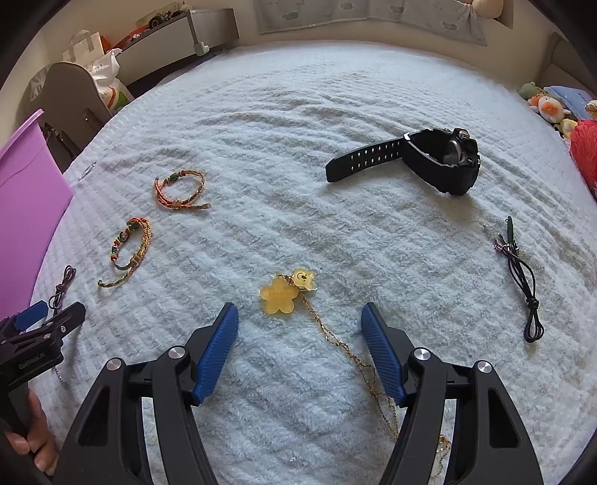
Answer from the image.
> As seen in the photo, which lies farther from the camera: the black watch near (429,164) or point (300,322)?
The black watch near (429,164)
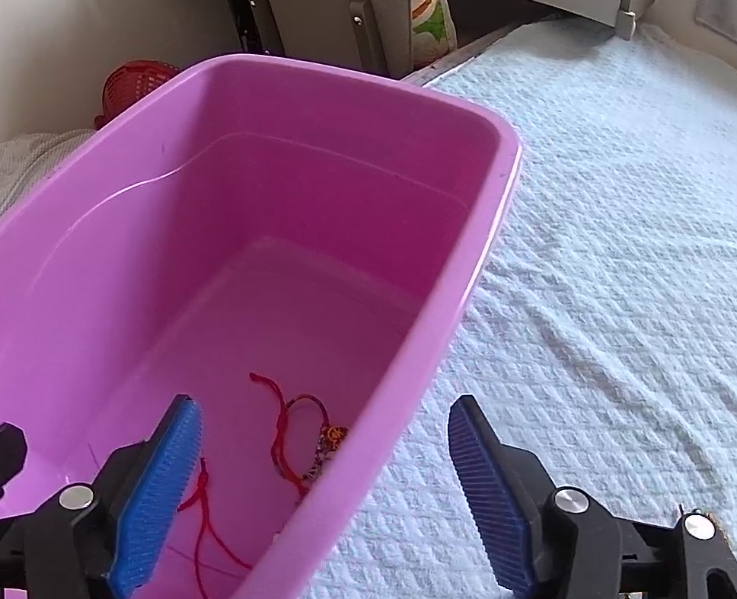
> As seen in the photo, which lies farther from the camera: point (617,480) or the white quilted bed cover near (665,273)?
The white quilted bed cover near (665,273)
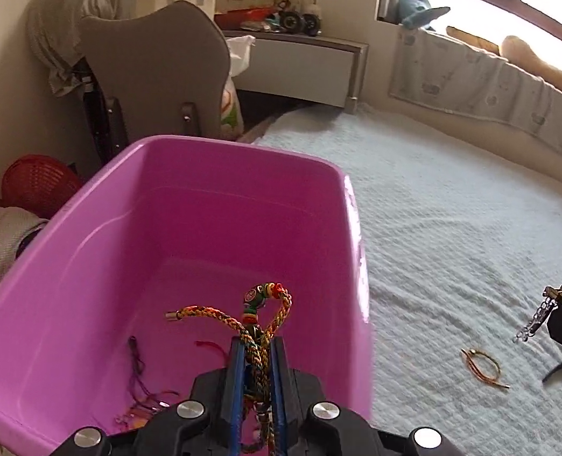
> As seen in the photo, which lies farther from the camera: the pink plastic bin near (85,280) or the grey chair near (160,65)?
The grey chair
